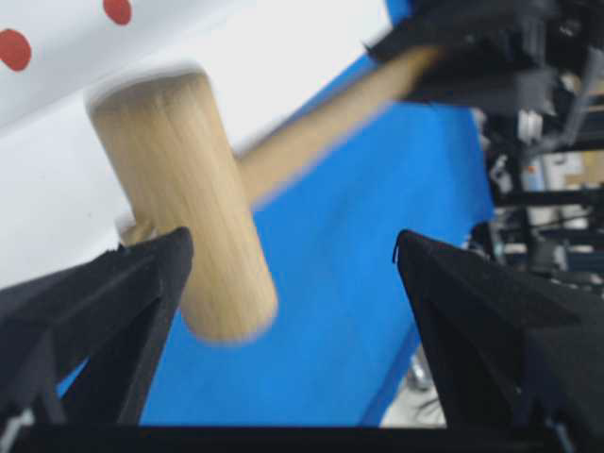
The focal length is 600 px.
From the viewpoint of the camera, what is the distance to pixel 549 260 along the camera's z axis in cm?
98.3

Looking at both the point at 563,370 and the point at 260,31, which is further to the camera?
the point at 260,31

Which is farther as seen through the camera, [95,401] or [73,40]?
[73,40]

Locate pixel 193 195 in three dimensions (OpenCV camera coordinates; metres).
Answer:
(-0.030, -0.008, 0.184)

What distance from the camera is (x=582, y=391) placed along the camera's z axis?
3.44 inches

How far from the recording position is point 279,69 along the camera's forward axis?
45.1 centimetres

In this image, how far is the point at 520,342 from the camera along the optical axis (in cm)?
9.1

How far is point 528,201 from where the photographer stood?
848 millimetres

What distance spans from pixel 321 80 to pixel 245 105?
10.3 centimetres

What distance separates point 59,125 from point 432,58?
18.4 cm

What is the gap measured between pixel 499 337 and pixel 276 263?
0.351m

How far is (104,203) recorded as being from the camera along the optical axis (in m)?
0.322

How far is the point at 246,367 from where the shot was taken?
416 millimetres

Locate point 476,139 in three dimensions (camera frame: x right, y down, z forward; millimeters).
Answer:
(241, -109, 785)

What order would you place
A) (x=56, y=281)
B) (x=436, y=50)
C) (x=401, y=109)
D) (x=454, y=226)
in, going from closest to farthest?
(x=56, y=281) < (x=436, y=50) < (x=401, y=109) < (x=454, y=226)

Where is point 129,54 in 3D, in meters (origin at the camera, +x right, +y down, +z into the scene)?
(-0.085, -0.088, 0.314)

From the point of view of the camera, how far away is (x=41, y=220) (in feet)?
0.959

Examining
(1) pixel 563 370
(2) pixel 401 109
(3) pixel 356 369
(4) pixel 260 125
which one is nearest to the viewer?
(1) pixel 563 370

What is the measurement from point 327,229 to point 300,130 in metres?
0.280

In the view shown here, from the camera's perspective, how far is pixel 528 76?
10.30 inches

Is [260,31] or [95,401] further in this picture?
[260,31]

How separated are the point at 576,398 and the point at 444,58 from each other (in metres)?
0.213

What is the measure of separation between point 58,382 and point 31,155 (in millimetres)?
221
